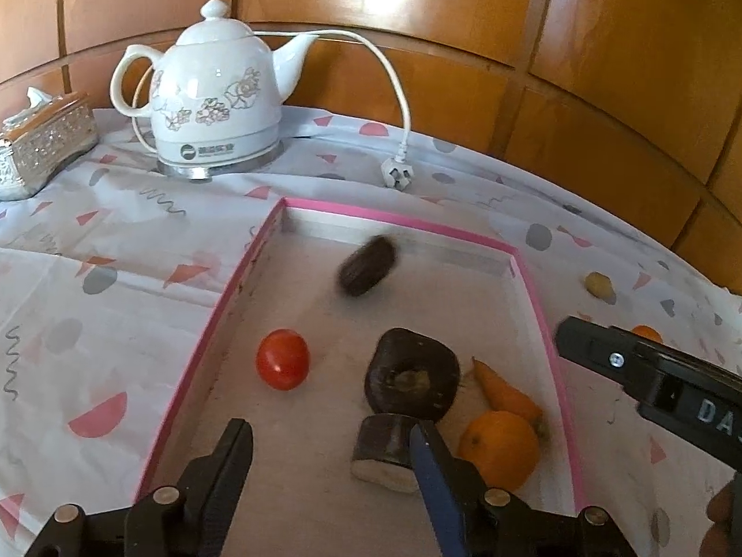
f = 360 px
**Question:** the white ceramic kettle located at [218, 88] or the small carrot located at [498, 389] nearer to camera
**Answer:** Of the white ceramic kettle located at [218, 88] and the small carrot located at [498, 389], the lower depth value goes to the small carrot.

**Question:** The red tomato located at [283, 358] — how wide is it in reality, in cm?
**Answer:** In reality, the red tomato located at [283, 358] is 2.5 cm wide.

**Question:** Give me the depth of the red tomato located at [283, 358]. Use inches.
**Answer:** From the lens, the red tomato located at [283, 358] is about 6.3 in away.

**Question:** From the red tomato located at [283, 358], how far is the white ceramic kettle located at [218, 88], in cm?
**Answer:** The direct distance between the red tomato located at [283, 358] and the white ceramic kettle located at [218, 88] works out to 27.2 cm.

